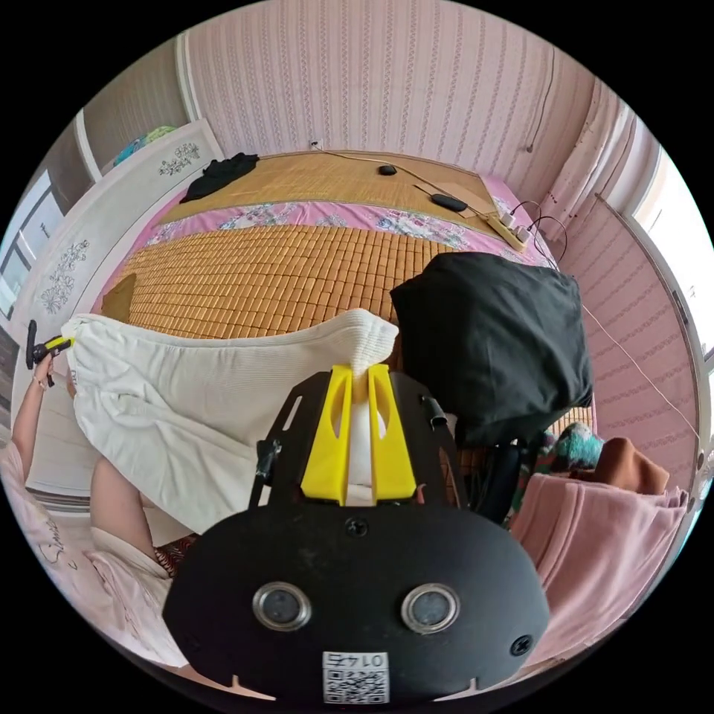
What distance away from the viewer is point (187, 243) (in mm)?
496

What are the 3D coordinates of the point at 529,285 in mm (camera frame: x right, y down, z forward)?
(198, -90, 182)

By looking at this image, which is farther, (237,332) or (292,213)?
(292,213)

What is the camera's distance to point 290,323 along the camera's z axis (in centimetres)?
37.1

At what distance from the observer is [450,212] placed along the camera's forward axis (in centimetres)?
53.4

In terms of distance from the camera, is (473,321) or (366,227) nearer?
(473,321)

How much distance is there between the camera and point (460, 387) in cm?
19.9

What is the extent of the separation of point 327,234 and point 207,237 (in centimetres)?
42.4

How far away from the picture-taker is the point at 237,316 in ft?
1.250

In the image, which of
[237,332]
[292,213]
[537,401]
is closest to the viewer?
[537,401]

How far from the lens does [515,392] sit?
18.1 cm

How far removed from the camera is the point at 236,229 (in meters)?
0.506

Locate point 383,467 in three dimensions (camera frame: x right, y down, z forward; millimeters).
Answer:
(8, 35, 65)

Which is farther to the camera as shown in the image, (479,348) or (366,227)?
(366,227)

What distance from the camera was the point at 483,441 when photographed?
20.7 cm

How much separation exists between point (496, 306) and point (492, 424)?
12.5cm

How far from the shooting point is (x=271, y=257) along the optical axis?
0.438m

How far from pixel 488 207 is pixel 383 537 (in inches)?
38.50

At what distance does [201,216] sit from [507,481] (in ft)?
3.827

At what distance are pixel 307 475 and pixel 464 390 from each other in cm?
18.4

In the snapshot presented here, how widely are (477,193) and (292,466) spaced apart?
1095 mm

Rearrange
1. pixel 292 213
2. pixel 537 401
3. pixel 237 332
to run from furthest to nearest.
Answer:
1. pixel 292 213
2. pixel 237 332
3. pixel 537 401

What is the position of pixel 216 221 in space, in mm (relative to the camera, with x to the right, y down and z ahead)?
(-505, -509, 538)
